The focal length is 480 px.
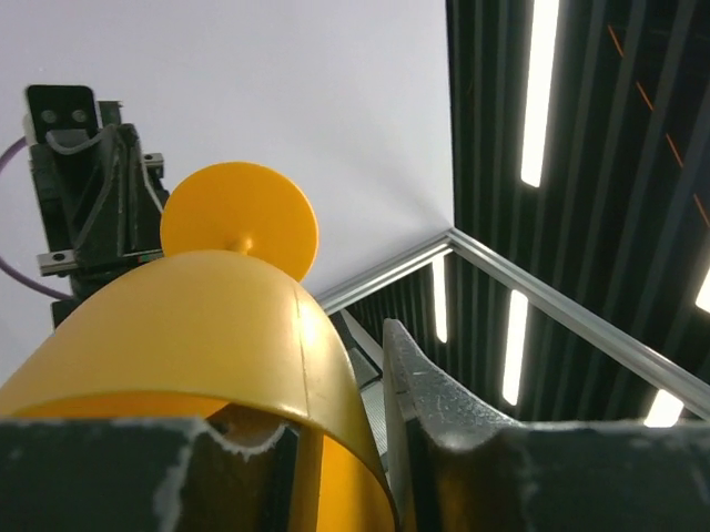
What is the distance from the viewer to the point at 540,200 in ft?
7.735

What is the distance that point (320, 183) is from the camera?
784mm

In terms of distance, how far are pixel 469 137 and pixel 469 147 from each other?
54mm

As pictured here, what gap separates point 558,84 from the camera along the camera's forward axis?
2.015 metres

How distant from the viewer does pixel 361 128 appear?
771 millimetres

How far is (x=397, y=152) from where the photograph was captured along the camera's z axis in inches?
32.89

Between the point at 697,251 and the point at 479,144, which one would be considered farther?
the point at 479,144

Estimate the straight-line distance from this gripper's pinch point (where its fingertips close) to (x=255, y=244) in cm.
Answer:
8.0

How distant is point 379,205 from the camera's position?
34.30 inches

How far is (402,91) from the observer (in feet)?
2.556

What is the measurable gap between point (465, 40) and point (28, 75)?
2.158 meters

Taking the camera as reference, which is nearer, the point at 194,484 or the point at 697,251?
the point at 194,484

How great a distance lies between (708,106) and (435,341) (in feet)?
8.074

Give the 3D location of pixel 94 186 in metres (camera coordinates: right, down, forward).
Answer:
(-0.149, -0.045, 0.276)

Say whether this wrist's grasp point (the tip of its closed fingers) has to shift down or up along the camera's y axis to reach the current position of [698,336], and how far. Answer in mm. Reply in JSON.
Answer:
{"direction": "down", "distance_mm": 285}

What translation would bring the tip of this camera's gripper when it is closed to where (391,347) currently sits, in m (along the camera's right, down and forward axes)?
(0.007, 0.000, -0.037)

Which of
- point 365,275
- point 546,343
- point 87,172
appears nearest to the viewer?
point 87,172

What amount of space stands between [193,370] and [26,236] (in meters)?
0.643

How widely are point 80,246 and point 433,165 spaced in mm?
722

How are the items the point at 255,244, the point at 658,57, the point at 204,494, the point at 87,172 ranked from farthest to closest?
the point at 658,57 > the point at 87,172 > the point at 255,244 > the point at 204,494

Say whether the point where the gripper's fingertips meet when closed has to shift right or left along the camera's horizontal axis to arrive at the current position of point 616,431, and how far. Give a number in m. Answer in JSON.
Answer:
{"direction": "right", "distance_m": 0.017}

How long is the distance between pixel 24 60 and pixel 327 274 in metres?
0.531

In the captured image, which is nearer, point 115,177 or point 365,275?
point 115,177

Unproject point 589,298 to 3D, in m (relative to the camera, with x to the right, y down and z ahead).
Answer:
(1.213, 0.169, 2.443)

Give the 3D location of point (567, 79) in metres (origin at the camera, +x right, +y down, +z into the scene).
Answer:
(0.886, -0.780, 1.971)

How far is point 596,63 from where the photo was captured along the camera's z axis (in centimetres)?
182.4

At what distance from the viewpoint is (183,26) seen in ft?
1.898
